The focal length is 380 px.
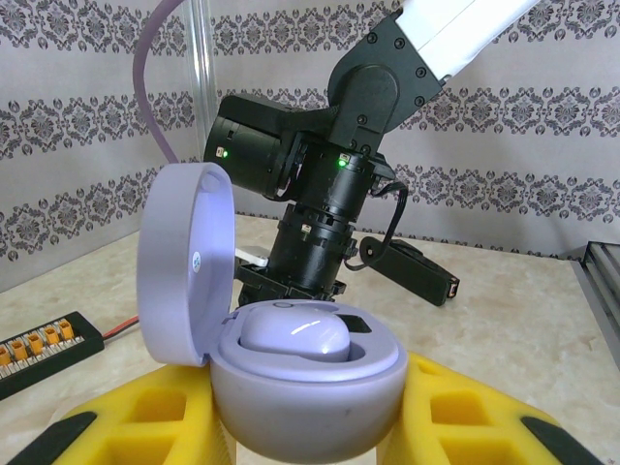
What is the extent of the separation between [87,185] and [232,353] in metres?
0.631

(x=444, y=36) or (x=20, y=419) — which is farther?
(x=20, y=419)

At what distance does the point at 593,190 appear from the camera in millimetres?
587

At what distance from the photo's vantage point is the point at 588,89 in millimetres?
547

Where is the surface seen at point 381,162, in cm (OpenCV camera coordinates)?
(5.9, -5.5, 28.8)

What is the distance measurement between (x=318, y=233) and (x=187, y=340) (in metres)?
0.216

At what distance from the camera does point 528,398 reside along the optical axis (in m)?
0.321

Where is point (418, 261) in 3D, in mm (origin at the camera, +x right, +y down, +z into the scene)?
(150, 33, 494)

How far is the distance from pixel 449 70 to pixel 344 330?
0.727 feet

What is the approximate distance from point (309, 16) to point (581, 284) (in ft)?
1.975

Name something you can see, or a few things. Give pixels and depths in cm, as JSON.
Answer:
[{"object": "lavender charging case", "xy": [310, 388], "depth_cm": 6.5}]

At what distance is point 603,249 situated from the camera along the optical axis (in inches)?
23.11

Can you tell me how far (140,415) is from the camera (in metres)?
0.071

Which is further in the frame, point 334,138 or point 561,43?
point 561,43

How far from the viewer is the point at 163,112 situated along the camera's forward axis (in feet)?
2.369

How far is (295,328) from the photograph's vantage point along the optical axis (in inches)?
3.08

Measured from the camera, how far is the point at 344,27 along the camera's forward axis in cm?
65.1

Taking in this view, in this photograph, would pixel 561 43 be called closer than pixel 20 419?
No
